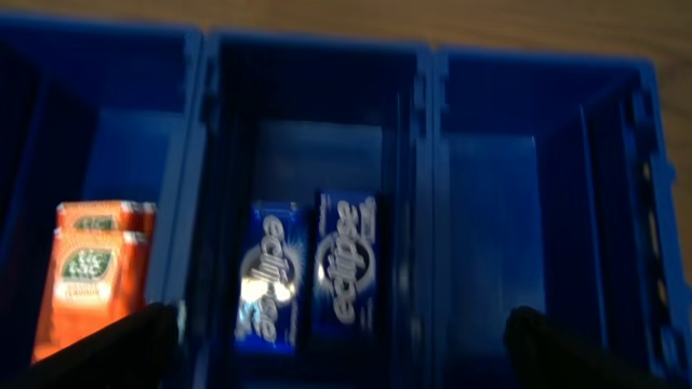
Q: The blue tray near [102, 86], relative to the gripper: left side or right side? Reply in plain English.
A: Left.
Q: To aim straight at the blue tray near [102, 86], how far up or down in the gripper frame should the gripper travel? Measure in cm. Reply in plain English.
A: Around 3.6 cm up, I think.
Q: How far are the fingers' ends from the orange box near [94, 280]? Measure in cm. Reply in plain English.
A: It measures 12.6 cm.
Q: Quick check: fingertips to the blue tray near [102, 86], along the approach axis, how far? Measure in cm. Reply in plain English.
A: About 12.3 cm, forward only.
